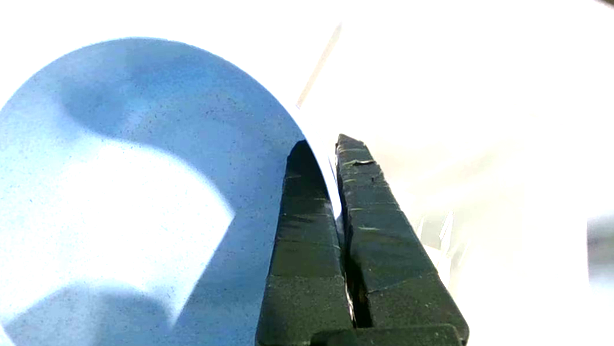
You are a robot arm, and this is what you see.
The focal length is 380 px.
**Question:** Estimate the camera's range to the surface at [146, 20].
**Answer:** Along the camera's viewing axis, the surface at [146, 20] is 11.6 inches out.

